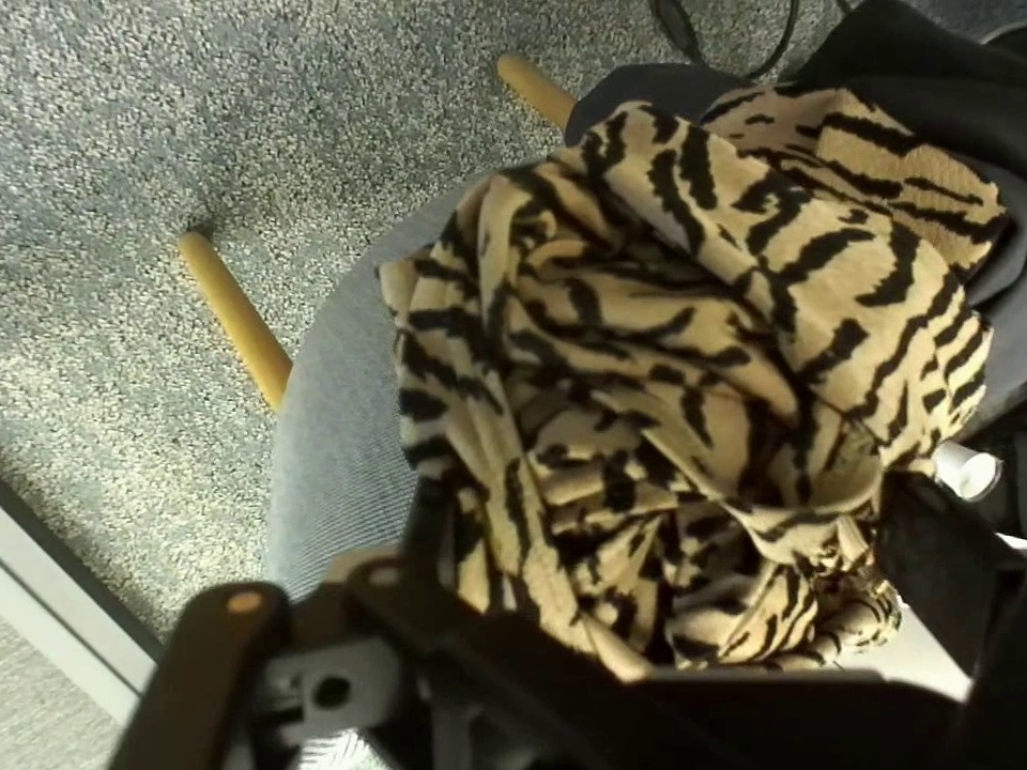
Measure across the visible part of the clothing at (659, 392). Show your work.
Actual size: about 12.3 cm
Endpoints: (403, 424), (985, 352)
Size in the image = sqrt((985 - 403)^2 + (424 - 352)^2) = 586 px
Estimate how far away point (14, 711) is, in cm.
103.2
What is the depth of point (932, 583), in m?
0.140
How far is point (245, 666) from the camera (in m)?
0.095
